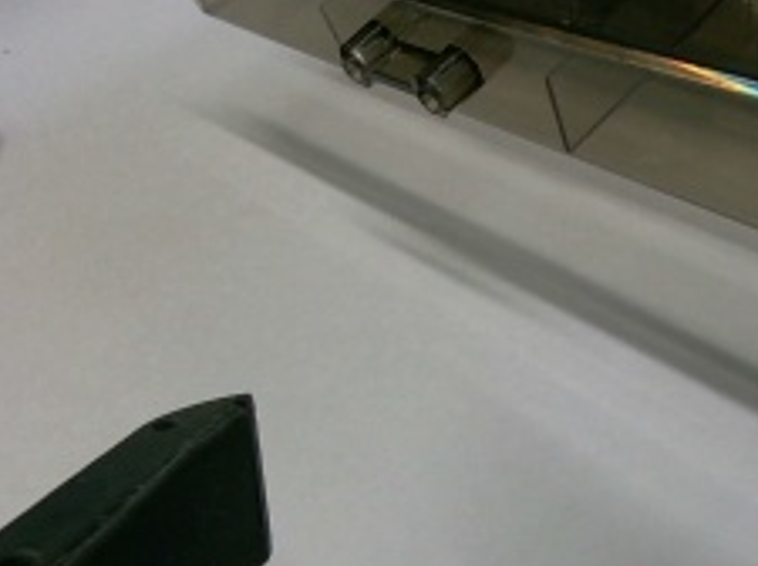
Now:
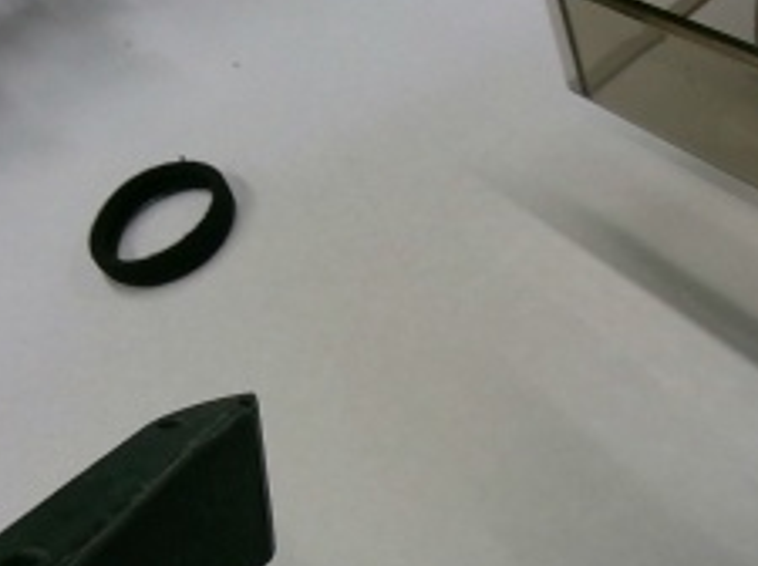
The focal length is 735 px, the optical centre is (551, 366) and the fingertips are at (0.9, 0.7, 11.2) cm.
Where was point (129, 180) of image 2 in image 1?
out of view
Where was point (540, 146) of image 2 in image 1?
[228, 76]
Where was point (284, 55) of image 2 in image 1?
[47, 39]
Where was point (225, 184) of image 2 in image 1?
out of view
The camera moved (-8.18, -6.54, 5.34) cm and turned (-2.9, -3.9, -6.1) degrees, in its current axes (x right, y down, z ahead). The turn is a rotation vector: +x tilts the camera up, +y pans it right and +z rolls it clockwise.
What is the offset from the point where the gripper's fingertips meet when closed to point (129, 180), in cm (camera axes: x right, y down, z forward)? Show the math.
In image 1: out of view, so can't triangulate
Depth by eye ≈ 22.6 cm
Right of the camera = (x − centre x) × depth / focal length = (129 − 551) × 22.6 / 735 = -13.0 cm
Down from the camera = (y − centre y) × depth / focal length = (180 − 366) × 22.6 / 735 = -5.7 cm
Offset = (right, down, depth) − fingertips = (-13.0, -5.7, 22.6) − (0.9, 0.7, 11.2) = (-13.9, -6.4, 11.4) cm
Between the fingers? no
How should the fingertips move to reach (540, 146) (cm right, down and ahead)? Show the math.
In image 1: (228, 76)
Lens distortion: small
Without the rotation = (228, 76) rotated by (2.9, 3.9, 6.1) degrees = (314, 10)
Parallax in x = 314 − 540 = -226 px
Pixels from centre = 314 − 551 = -237 px
Depth = (focal length × move right − pixels from centre × move ahead) / parallax = (735 × (-8.18) − (-237) × 5.34) / (-226) = (-6012.3 − (-1265.58)) / (-226) = -4746.72 / (-226) = 21.0 cm
Right of the camera = (x − centre x) × depth / focal length = (540 − 551) × 21.0 / 735 = -0.3 cm
Down from the camera = (y − centre y) × depth / focal length = (146 − 366) × 21.0 / 735 = -6.3 cm
Offset = (right, down, depth) − fingertips = (-0.3, -6.3, 21.0) − (0.9, 0.7, 11.2) = (-1.2, -7.0, 9.8) cm
Between the fingers? no
